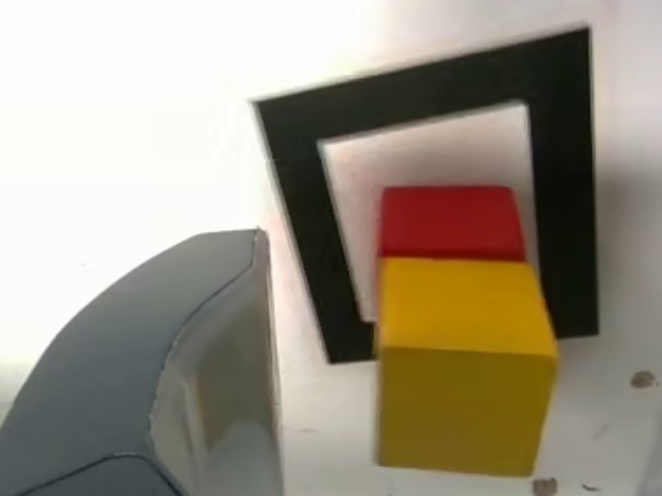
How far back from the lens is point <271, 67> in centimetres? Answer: 20.9 centimeters.
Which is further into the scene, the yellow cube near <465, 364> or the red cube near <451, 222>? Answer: The red cube.
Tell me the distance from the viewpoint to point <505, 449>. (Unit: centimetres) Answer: 17.0 centimeters.
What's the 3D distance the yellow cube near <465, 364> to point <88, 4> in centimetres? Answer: 15.1 centimeters.
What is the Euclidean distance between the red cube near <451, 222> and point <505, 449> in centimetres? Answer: 6.7 centimeters.
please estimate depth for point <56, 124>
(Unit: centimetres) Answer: 22.4 centimeters.
